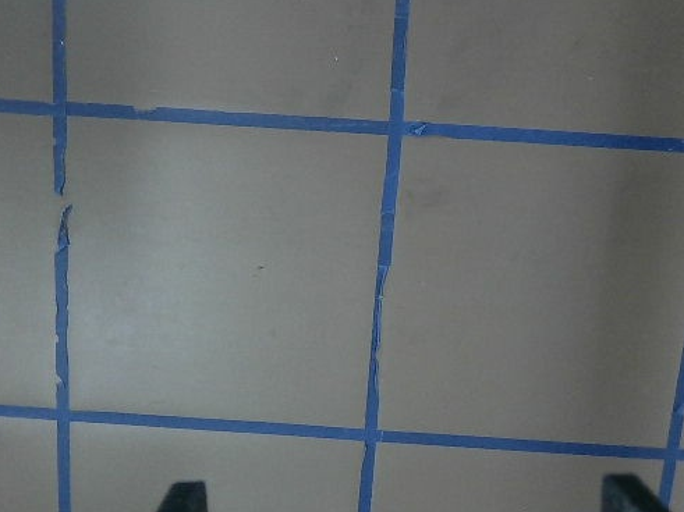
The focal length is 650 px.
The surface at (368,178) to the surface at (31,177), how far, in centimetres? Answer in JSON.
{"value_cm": 25.1}

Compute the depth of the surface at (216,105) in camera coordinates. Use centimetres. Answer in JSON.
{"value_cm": 47.2}

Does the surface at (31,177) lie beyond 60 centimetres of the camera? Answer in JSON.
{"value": false}

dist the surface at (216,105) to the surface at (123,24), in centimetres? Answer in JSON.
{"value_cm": 8.6}

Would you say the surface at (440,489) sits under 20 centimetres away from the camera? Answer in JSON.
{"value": false}

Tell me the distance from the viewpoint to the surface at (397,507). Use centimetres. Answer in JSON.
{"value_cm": 52.4}

